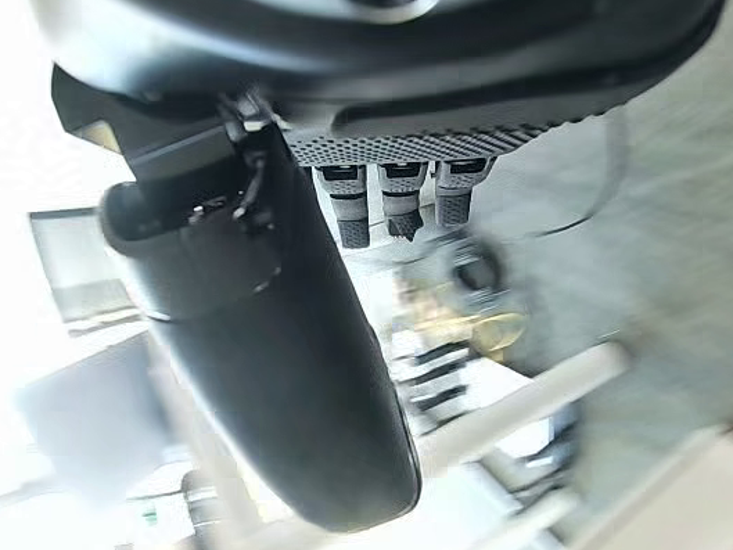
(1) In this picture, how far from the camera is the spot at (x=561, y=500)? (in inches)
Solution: About 37.6 in.
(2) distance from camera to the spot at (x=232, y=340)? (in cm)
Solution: About 6.8 cm.
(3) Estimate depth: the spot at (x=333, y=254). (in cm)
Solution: About 7.7 cm.
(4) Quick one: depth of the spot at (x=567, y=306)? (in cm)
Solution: About 94.0 cm.
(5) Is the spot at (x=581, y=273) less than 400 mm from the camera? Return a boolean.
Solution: False
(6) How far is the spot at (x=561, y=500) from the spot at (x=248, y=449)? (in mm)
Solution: About 1092 mm.
